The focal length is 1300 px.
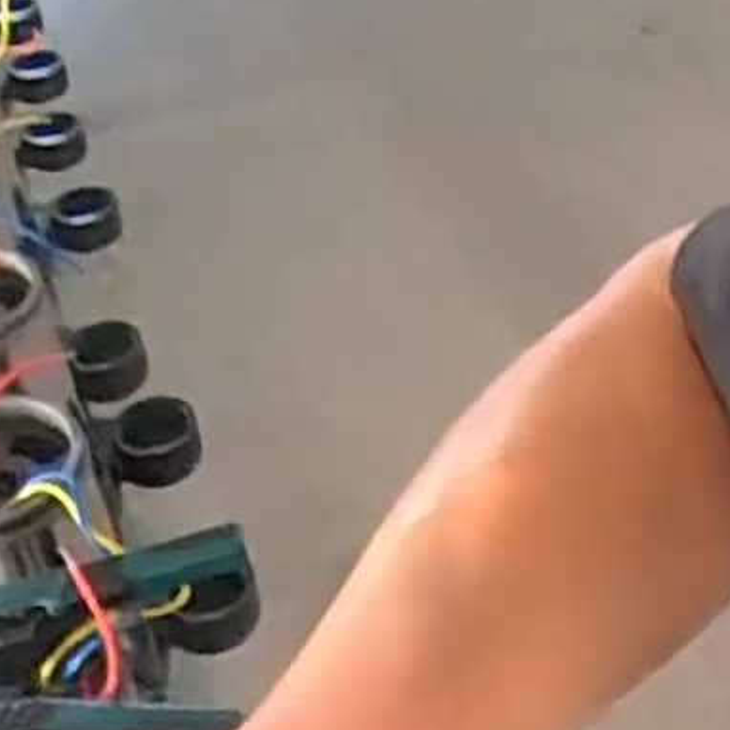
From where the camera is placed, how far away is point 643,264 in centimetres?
40.1

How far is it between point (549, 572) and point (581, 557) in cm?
1.2

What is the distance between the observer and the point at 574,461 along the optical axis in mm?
369

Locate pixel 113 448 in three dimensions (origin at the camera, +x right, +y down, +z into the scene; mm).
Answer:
(-159, 52, 814)

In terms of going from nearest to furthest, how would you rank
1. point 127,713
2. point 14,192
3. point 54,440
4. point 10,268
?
point 127,713
point 54,440
point 10,268
point 14,192

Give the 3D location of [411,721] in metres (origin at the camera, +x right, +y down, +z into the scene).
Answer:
(0.012, 0.089, 0.330)

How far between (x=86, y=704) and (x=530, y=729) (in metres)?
0.203

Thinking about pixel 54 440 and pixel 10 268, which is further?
pixel 10 268

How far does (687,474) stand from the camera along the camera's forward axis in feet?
1.265

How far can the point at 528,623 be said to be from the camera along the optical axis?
1.176 ft

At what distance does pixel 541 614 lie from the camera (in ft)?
1.184

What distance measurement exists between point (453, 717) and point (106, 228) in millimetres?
763

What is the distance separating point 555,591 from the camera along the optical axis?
364mm

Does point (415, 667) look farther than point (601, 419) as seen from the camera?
No

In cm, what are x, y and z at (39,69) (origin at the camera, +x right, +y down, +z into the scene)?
(-32.1, -29.1, 125.3)

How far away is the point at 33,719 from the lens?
48.5 centimetres

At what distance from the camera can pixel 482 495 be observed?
0.361 m

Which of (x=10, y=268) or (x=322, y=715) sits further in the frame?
(x=10, y=268)

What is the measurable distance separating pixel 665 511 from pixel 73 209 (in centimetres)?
73.7

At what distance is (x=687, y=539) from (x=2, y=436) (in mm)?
383

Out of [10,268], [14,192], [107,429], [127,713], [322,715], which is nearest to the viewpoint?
[322,715]

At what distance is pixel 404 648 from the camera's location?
1.111 ft
